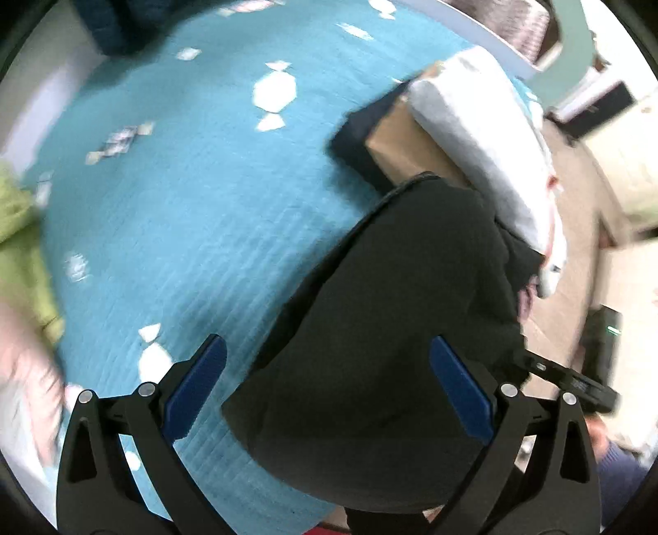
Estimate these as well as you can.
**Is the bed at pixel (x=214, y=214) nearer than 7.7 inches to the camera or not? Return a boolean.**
false

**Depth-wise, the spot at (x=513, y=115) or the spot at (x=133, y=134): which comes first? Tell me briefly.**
The spot at (x=513, y=115) is closer.

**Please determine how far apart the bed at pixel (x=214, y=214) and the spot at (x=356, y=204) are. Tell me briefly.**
Close to 8.1 inches.

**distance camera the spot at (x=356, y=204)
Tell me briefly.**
Roughly 13.7 inches from the viewpoint.

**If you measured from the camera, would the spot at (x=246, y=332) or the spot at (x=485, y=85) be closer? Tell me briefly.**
the spot at (x=485, y=85)

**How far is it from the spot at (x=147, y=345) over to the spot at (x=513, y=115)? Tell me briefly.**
roughly 23.8 inches

